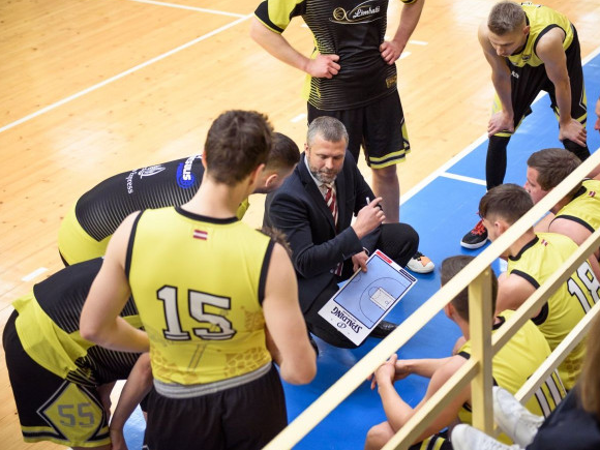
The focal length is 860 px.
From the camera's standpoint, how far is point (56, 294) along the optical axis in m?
3.36

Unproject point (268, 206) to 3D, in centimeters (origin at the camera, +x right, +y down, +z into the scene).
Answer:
(-16, -10, 440)

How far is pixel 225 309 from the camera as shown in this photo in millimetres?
2529

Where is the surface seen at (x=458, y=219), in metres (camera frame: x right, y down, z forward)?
(1.07, -0.04, 5.77)

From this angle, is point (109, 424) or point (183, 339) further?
point (109, 424)

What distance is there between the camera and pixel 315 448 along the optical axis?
3.98 meters

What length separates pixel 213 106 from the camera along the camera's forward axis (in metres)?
7.96

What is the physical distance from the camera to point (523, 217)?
2.48 meters

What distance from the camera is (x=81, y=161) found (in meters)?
7.24

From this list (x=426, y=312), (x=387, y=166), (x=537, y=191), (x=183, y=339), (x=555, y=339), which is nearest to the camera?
(x=426, y=312)

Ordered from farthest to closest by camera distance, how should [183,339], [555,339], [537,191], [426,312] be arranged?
1. [537,191]
2. [555,339]
3. [183,339]
4. [426,312]

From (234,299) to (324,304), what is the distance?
6.69 ft

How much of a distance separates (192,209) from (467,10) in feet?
26.4

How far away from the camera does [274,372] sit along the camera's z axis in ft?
9.42

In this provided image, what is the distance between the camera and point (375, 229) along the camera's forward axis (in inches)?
179

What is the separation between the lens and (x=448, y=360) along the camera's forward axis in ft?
10.3

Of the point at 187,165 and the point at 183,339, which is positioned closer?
the point at 183,339

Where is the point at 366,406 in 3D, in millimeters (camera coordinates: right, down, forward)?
(328, 891, 4218)

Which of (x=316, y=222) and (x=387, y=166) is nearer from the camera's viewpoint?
(x=316, y=222)

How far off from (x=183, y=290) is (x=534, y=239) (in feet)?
6.15

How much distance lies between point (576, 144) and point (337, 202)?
171cm

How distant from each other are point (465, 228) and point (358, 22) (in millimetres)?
1581

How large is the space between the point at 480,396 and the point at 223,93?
6.06m
